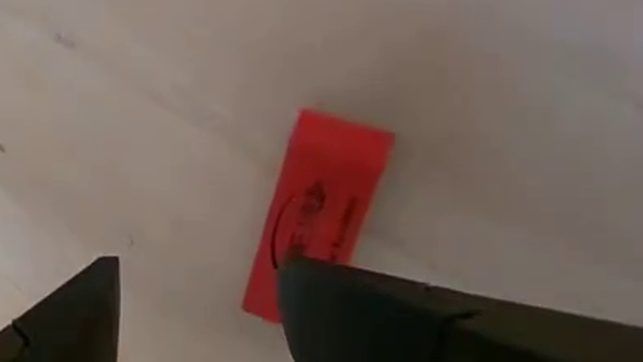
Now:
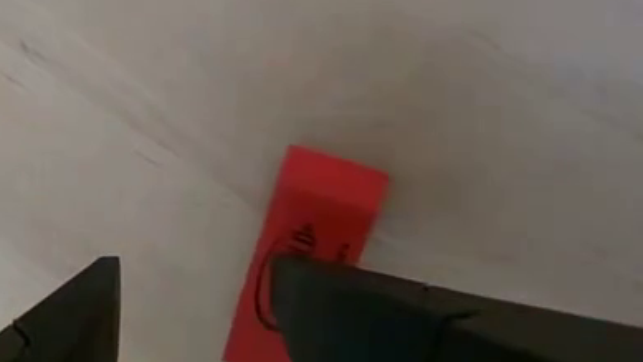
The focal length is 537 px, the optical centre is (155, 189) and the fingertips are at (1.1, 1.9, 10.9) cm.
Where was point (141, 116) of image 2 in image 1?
[165, 93]
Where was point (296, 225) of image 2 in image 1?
[308, 182]
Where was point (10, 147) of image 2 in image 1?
[48, 130]
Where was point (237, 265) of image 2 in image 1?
[250, 223]
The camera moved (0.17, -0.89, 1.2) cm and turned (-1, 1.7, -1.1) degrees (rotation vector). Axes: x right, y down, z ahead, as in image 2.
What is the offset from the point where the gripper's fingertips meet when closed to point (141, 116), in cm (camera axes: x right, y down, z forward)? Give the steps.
Match in image 1: (165, 93)
Lens distortion: small
With the camera's turn undone = (165, 93) rotated by (1, -1.7, 1.1) degrees = (151, 83)
Disparity in y = 83 - 116 = -33 px
Pixels from centre = 83 - 189 = -106 px
Depth = (focal length · move down - pixels from centre · move ahead) / disparity = (537 · (-0.89) - (-106) · 1.2) / (-33) = (-477.93 - (-127.2)) / (-33) = -350.73 / (-33) = 10.6 cm
Right of the camera = (x - centre x) · depth / focal length = (141 - 155) · 10.6 / 537 = -0.3 cm
Down from the camera = (y - centre y) · depth / focal length = (116 - 189) · 10.6 / 537 = -1.4 cm
From the fingertips = (right, down, depth) - fingertips = (-0.3, -1.4, 10.6) - (1.1, 1.9, 10.9) = (-1.4, -3.3, -0.3) cm
Between the fingers? no
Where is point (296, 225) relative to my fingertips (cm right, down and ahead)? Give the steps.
Match in image 1: (308, 182)
Lens distortion: small
With the camera's turn undone = (308, 182) rotated by (1, -1.7, 1.1) degrees = (291, 175)
Disparity in y = 175 - 225 = -50 px
Pixels from centre = 175 - 189 = -14 px
Depth = (focal length · move down - pixels from centre · move ahead) / disparity = (537 · (-0.89) - (-14) · 1.2) / (-50) = (-477.93 - (-16.8)) / (-50) = -461.13 / (-50) = 9.2 cm
Right of the camera = (x - centre x) · depth / focal length = (296 - 155) · 9.2 / 537 = 2.4 cm
Down from the camera = (y - centre y) · depth / focal length = (225 - 189) · 9.2 / 537 = 0.6 cm
From the fingertips = (right, down, depth) - fingertips = (2.4, 0.6, 9.2) - (1.1, 1.9, 10.9) = (1.3, -1.3, -1.7) cm
Between the fingers? maybe
